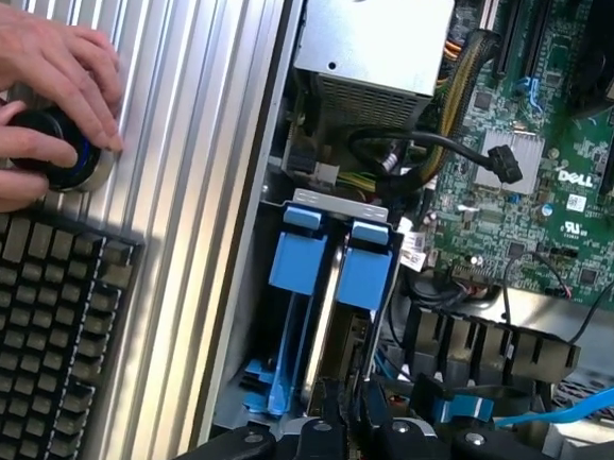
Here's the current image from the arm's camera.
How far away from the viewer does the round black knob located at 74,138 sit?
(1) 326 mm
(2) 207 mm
1
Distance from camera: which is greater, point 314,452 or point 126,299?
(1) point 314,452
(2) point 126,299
2
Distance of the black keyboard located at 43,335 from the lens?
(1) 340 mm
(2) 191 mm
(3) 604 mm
1
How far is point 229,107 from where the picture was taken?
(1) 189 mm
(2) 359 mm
2
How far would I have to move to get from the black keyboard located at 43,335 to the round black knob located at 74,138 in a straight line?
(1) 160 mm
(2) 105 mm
1
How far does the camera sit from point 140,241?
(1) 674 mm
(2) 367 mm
2
